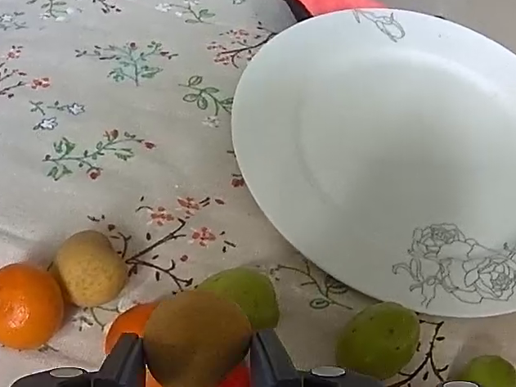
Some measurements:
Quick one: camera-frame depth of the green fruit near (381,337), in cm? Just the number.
21.5
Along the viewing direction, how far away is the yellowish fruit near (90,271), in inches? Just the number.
8.7
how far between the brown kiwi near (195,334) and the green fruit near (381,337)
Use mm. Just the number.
102
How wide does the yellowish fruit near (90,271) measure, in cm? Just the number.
2.4
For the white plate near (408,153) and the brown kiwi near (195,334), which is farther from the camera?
white plate
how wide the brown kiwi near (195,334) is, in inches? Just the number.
1.0
